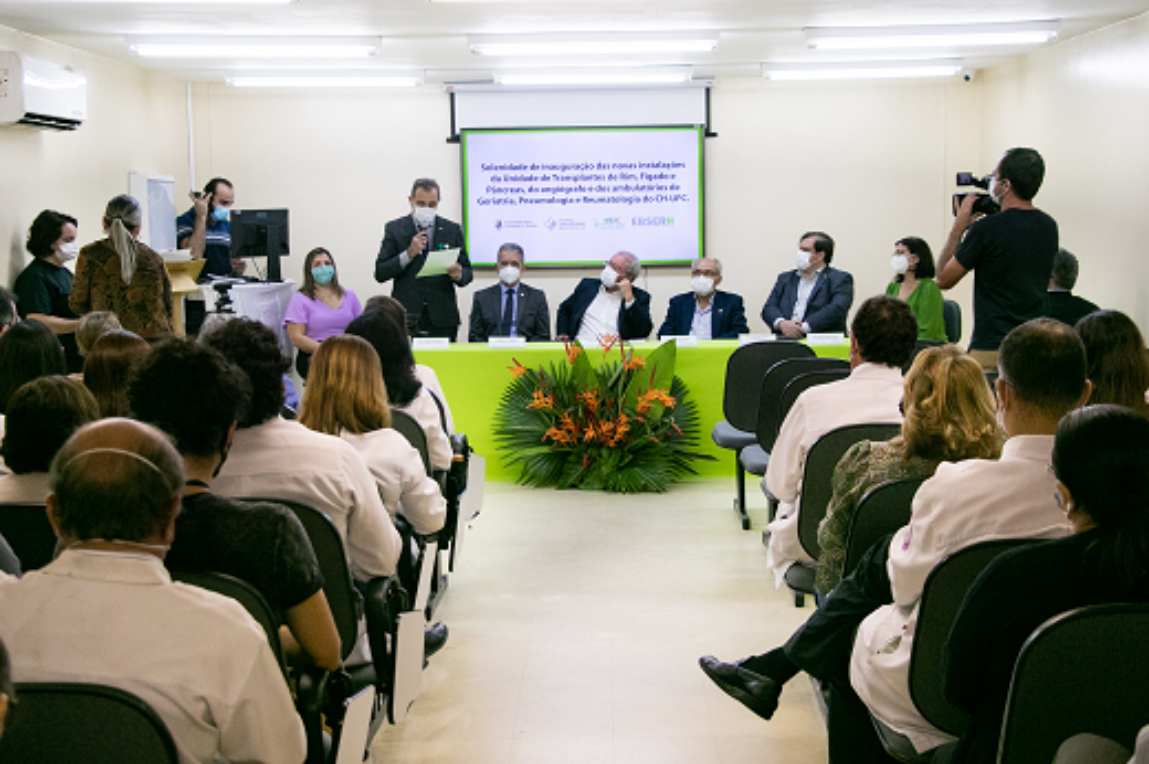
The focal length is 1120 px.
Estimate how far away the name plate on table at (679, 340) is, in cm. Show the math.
Opposite edges: (660, 341), (698, 340)
True span ≈ 21.2 cm
Span in the image = sqrt((698 - 660)^2 + (341 - 340)^2) = 38 px
Distance = focal length * true span / span in the image = 1120 * 21.2 / 38 = 624.8 cm
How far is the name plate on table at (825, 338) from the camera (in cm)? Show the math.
Opposite edges: (806, 340), (845, 339)
True span ≈ 21.8 cm
Span in the image = sqrt((845 - 806)^2 + (340 - 339)^2) = 39 px
Distance = focal length * true span / span in the image = 1120 * 21.8 / 39 = 626.1 cm
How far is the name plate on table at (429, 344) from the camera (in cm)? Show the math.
Opposite edges: (411, 343), (450, 343)
True span ≈ 22.0 cm
Span in the image = 450 - 411 = 39 px
Distance = focal length * true span / span in the image = 1120 * 22.0 / 39 = 631.8 cm
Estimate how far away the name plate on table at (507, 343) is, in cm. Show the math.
Opposite edges: (487, 342), (526, 342)
True span ≈ 21.5 cm
Span in the image = 526 - 487 = 39 px
Distance = focal length * true span / span in the image = 1120 * 21.5 / 39 = 617.4 cm
